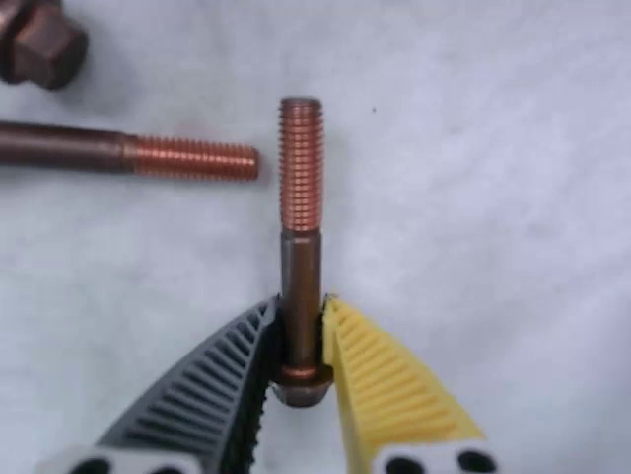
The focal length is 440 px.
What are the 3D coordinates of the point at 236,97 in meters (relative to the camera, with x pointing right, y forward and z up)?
(-0.020, 0.108, 0.034)

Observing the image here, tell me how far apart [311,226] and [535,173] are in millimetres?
69

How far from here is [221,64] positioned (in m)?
0.104

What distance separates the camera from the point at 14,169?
10.9 cm

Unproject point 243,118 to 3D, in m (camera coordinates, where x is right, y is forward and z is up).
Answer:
(-0.018, 0.111, 0.030)

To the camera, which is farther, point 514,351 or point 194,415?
point 514,351

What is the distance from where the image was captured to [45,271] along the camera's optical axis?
0.118 metres

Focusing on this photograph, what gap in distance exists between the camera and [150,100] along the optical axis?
106 millimetres

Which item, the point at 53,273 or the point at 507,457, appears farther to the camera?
the point at 507,457

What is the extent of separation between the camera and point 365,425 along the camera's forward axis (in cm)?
8.7

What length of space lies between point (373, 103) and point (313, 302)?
0.053 meters

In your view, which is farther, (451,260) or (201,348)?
(451,260)

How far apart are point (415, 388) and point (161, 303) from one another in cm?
7.5

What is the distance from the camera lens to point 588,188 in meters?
0.132

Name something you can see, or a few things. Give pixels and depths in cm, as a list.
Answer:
- stiff copper bolt (301, 197): 10.3 cm

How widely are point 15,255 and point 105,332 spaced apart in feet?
0.102

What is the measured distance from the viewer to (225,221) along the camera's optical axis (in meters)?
0.121

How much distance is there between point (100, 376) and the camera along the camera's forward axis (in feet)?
0.437
